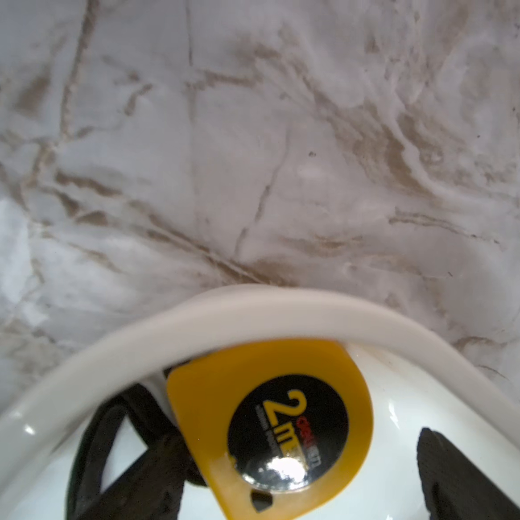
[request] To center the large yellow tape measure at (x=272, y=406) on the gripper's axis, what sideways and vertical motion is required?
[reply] 8 mm left, 21 mm up.
